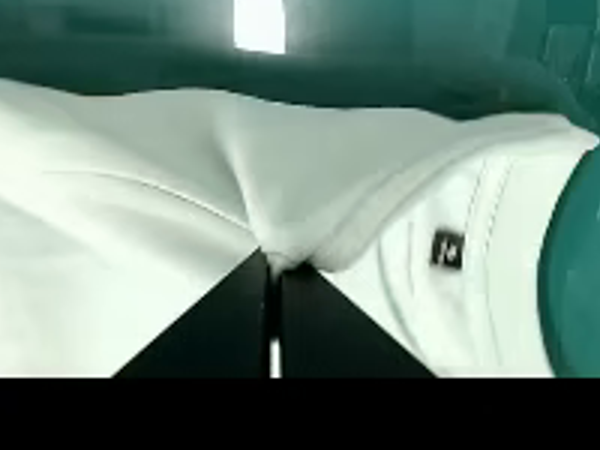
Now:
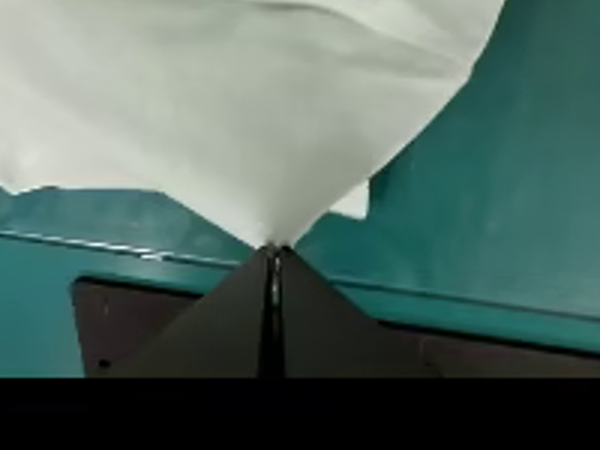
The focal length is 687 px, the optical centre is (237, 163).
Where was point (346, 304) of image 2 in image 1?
on the gripper
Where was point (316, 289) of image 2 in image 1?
on the gripper
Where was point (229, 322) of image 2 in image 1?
on the gripper
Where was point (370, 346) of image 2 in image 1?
on the gripper
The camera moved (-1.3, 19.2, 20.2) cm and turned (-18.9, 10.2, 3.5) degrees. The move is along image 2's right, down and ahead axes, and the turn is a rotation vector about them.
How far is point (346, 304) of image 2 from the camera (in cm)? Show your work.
Match in image 1: it moves with the camera, so can't triangulate
Estimated depth ≈ 12.9 cm
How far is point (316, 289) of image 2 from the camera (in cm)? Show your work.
Match in image 1: it moves with the camera, so can't triangulate
Estimated depth ≈ 13.7 cm
